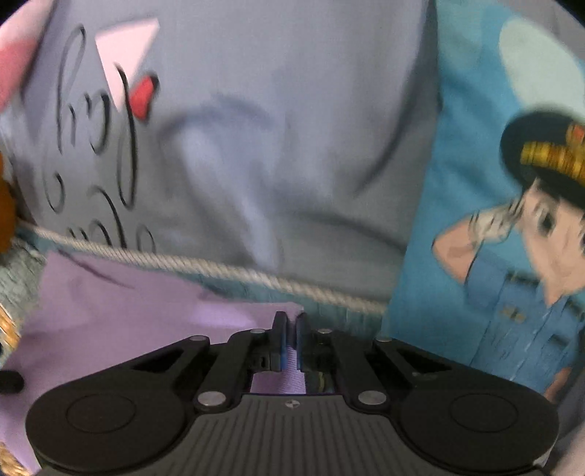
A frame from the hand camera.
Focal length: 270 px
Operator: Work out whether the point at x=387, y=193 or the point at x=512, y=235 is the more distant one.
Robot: The point at x=387, y=193 is further away.
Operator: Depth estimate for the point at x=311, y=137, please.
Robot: About 21.2 centimetres from the camera.
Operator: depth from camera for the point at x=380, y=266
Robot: 24.2 centimetres from the camera.
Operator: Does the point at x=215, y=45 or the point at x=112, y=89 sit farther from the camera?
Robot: The more distant is the point at x=112, y=89.
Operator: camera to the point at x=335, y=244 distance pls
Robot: I'd estimate 24.5 centimetres.
